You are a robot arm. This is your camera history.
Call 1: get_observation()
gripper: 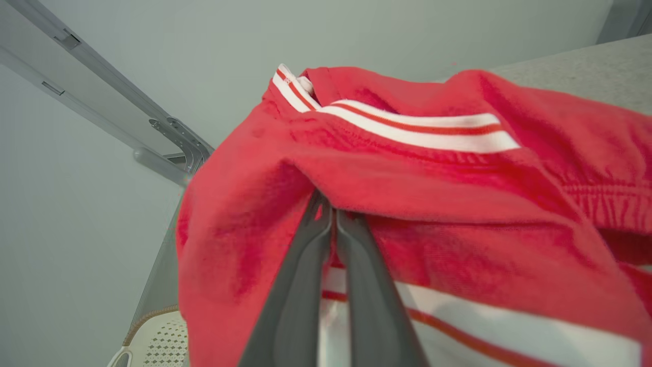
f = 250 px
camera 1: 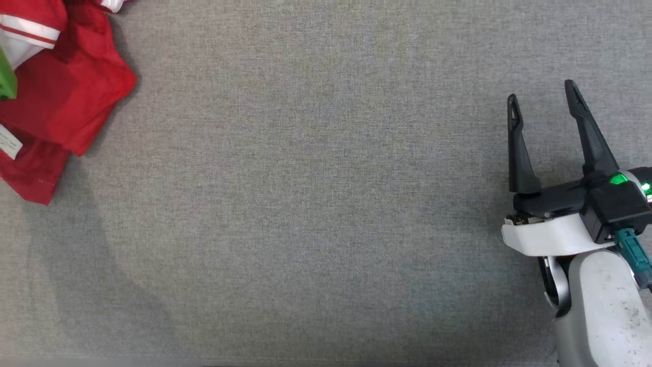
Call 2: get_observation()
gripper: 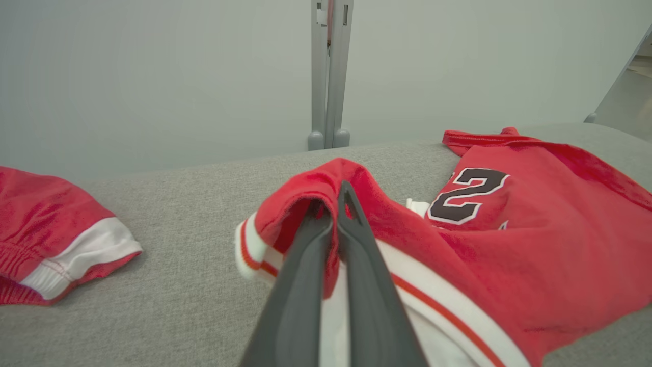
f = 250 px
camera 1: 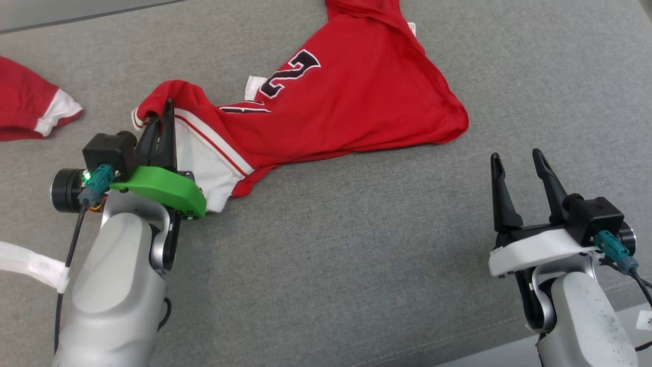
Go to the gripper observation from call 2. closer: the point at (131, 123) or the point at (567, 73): The point at (131, 123).
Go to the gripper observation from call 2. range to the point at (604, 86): 76.5 centimetres.
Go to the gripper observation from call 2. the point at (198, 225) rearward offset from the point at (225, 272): 3.2 centimetres.
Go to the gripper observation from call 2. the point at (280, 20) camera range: 44.3 centimetres.
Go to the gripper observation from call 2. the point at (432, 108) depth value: 64.8 centimetres.
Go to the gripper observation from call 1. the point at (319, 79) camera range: 19.2 centimetres.
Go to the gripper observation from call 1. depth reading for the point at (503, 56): 44.0 centimetres.
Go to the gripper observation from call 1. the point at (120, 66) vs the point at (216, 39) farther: The point at (120, 66).
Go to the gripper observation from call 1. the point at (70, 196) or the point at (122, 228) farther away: The point at (122, 228).
